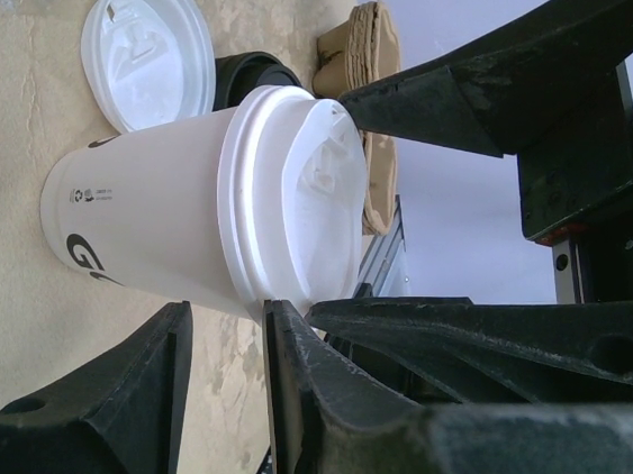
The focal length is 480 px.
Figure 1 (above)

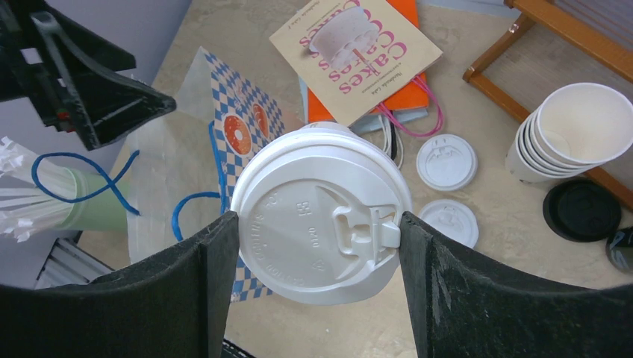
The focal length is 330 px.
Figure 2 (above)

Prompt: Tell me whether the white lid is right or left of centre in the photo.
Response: right

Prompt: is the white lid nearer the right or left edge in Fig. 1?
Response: left

